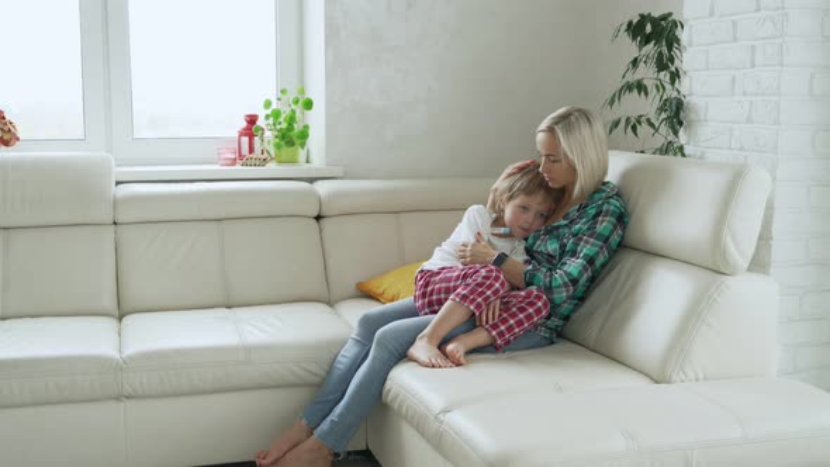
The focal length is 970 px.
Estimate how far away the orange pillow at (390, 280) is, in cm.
340.4
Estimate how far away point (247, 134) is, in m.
3.969
